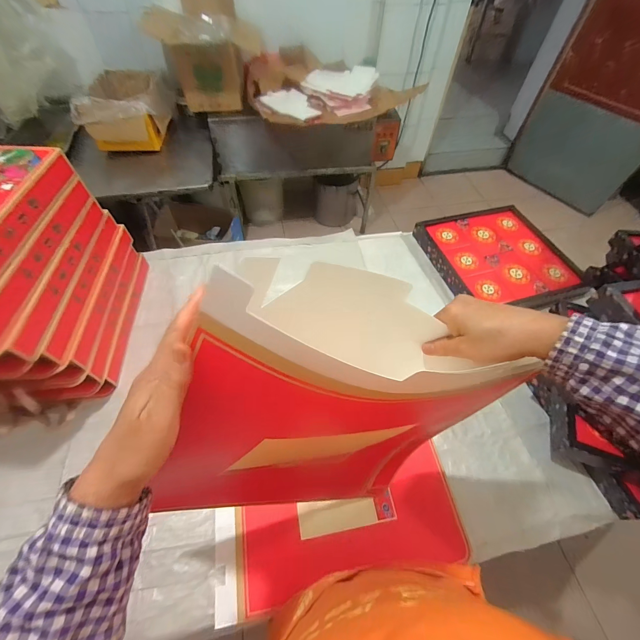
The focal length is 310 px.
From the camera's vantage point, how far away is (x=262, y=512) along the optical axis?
66.1cm

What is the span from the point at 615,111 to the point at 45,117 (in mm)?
2869

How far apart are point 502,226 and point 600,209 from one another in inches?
58.52

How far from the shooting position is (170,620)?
51.5 cm

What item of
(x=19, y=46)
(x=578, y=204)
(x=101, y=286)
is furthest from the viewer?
(x=578, y=204)

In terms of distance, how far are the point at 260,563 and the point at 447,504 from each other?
407 millimetres

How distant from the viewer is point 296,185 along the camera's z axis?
77.12 inches

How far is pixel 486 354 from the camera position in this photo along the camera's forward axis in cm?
31.0

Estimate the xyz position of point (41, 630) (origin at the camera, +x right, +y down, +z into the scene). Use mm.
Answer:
(-182, 203, 203)

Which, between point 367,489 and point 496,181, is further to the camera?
point 496,181

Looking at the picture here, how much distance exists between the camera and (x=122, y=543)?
0.775ft

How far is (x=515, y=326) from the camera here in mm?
295

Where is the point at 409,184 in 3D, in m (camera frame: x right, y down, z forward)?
(0.646, -0.976, 2.232)

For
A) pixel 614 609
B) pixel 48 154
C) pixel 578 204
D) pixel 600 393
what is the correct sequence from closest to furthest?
pixel 600 393, pixel 48 154, pixel 614 609, pixel 578 204

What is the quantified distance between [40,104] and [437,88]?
80.62 inches

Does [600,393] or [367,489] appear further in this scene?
[367,489]

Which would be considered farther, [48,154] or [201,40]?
[201,40]

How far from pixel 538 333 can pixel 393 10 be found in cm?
195.3

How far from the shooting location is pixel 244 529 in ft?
2.112

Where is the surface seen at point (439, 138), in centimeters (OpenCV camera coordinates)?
(90.6, -138.5, 236.3)

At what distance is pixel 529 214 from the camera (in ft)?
7.434

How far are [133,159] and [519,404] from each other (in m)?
1.842

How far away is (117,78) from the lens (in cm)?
149.5
